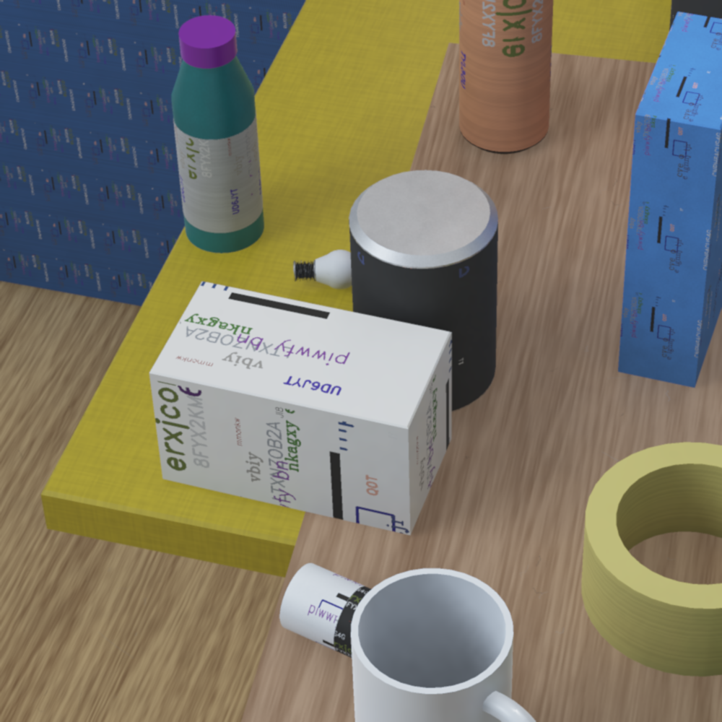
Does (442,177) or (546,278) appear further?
(546,278)

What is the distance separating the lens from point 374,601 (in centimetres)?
97.3

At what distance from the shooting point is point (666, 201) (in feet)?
3.65

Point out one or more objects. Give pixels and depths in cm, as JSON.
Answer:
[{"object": "can", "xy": [432, 266], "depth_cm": 110.6}, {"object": "box", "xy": [676, 210], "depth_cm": 111.5}]

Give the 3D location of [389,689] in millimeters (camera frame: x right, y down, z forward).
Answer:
(12, 135, 938)

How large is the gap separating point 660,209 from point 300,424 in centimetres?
20.6

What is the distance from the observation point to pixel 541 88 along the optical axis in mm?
1312

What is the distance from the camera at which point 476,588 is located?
38.36 inches

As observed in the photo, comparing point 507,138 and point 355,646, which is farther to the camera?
point 507,138

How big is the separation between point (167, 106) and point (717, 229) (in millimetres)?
1260

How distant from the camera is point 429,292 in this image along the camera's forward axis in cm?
111.7

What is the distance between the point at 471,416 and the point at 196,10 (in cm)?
113.7

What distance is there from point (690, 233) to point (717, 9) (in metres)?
0.16

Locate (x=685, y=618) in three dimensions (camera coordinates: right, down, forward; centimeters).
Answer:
(14.6, 11.6, 102.6)

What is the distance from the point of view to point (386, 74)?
139.9 cm

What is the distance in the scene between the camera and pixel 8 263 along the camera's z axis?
2.55 m

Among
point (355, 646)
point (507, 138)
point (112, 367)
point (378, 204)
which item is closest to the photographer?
point (355, 646)

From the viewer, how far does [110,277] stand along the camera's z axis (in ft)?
8.27
